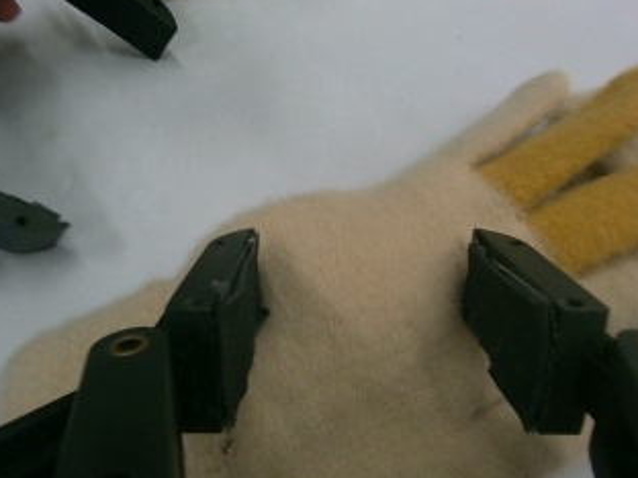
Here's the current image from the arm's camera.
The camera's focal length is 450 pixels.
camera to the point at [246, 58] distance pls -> 19.6 centimetres
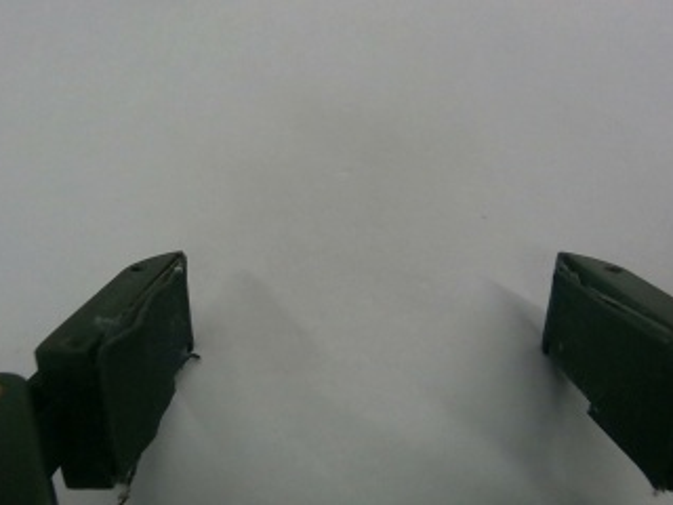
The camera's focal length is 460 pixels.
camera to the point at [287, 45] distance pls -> 15.3 centimetres
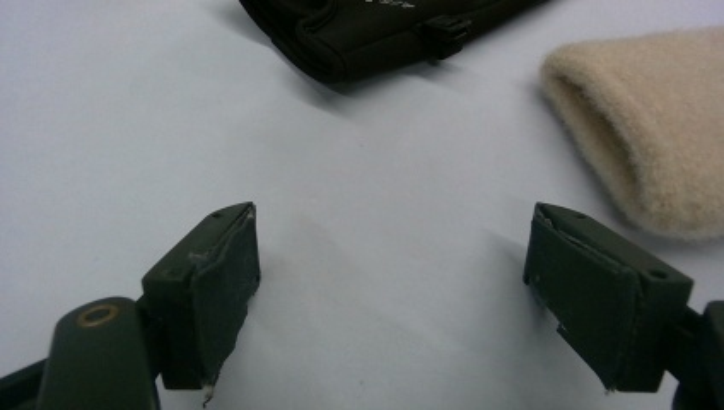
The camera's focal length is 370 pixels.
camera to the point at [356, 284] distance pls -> 10.7 centimetres
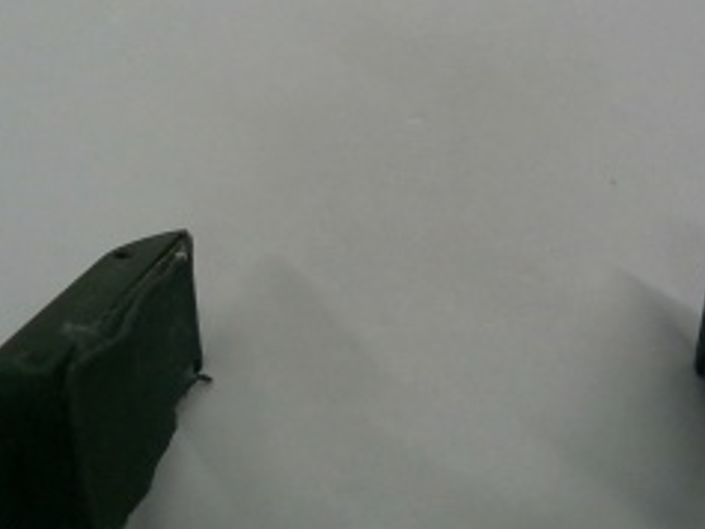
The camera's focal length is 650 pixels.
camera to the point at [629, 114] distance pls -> 12.6 centimetres
